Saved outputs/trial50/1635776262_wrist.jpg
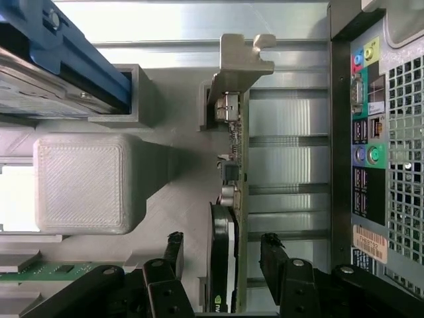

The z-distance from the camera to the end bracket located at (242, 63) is 8.8 centimetres.
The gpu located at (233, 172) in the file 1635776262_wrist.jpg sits 13.6 centimetres from the camera.
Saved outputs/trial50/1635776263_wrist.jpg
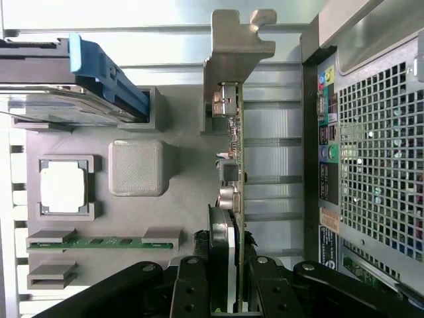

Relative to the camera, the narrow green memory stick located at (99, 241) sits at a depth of 25.3 centimetres.
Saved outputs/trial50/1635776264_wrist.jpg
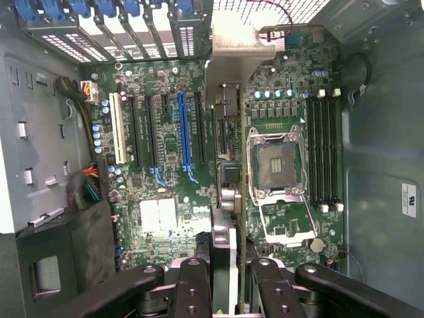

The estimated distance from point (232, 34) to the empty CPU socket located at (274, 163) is 25.5 centimetres.
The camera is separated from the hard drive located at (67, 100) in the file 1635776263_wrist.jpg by 13.9 centimetres.
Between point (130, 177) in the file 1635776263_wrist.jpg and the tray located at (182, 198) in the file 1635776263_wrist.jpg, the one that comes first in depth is point (130, 177) in the file 1635776263_wrist.jpg.
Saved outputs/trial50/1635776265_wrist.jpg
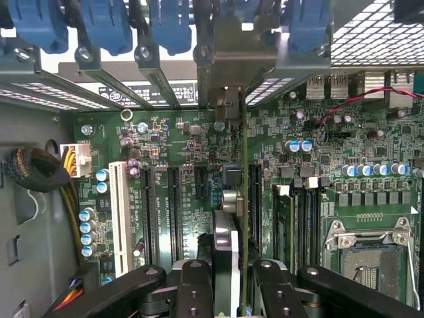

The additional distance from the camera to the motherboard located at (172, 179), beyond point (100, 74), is 10.1 centimetres.
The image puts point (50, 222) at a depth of 17.4 centimetres.
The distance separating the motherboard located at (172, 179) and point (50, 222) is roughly 8.7 centimetres.
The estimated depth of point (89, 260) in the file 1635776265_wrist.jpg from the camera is 19.8 centimetres.
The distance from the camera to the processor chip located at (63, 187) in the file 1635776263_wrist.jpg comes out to 25.0 centimetres.
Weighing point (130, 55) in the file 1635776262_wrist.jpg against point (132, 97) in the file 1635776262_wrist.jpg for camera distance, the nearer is point (132, 97) in the file 1635776262_wrist.jpg.
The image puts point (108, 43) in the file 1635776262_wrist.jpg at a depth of 21.0 centimetres.
